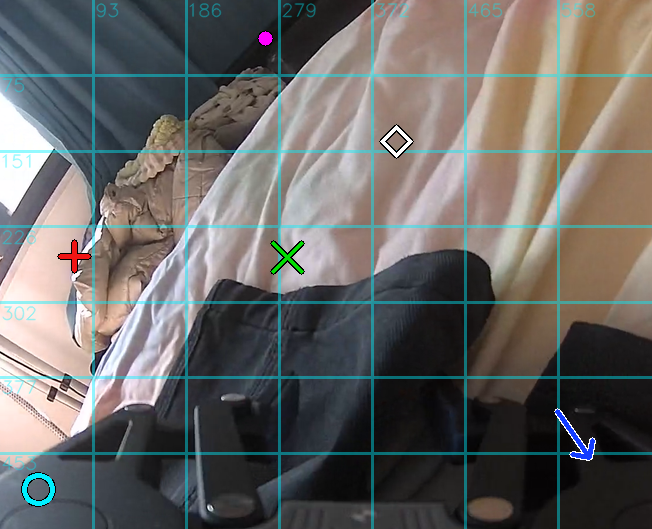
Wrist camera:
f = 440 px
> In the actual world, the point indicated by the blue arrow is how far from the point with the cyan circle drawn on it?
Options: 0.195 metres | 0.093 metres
0.093 metres
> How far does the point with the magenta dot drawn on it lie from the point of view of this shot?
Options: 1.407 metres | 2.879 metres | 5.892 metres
1.407 metres
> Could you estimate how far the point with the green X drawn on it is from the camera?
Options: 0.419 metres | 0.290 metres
0.290 metres
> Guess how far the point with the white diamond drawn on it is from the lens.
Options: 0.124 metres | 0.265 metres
0.265 metres
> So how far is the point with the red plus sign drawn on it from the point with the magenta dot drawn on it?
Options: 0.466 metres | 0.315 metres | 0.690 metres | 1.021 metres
1.021 metres
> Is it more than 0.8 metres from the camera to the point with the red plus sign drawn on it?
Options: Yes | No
Yes
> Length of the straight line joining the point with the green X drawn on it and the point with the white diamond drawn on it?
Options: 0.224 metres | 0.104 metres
0.104 metres
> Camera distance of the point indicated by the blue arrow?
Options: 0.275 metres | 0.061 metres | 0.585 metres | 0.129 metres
0.061 metres
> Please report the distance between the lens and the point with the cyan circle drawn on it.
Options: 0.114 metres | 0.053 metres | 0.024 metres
0.053 metres
